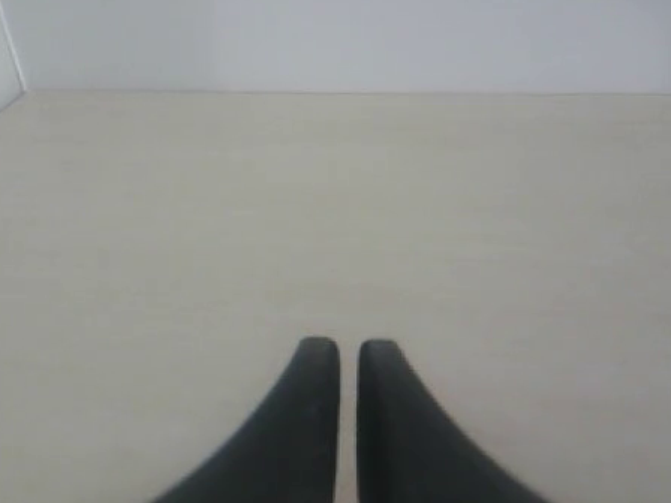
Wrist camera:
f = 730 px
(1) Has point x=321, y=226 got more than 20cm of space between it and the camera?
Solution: yes
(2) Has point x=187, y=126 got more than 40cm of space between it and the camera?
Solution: yes
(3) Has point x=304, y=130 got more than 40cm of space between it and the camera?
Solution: yes
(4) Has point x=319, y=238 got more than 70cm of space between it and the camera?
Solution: no
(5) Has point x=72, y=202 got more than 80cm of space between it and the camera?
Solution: no
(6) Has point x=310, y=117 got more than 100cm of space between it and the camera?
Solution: no
